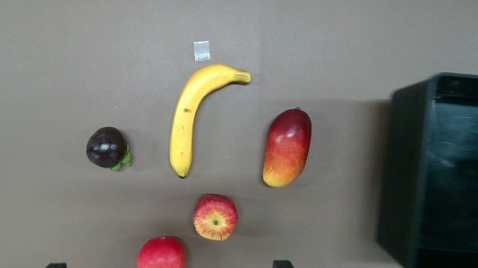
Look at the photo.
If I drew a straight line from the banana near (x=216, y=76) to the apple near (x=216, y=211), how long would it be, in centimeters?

The distance is about 19.8 cm.

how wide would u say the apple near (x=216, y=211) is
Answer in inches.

Close to 2.5 in.

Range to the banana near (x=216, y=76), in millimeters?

The banana near (x=216, y=76) sits about 516 mm away.

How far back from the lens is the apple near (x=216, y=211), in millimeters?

It's 503 mm away.

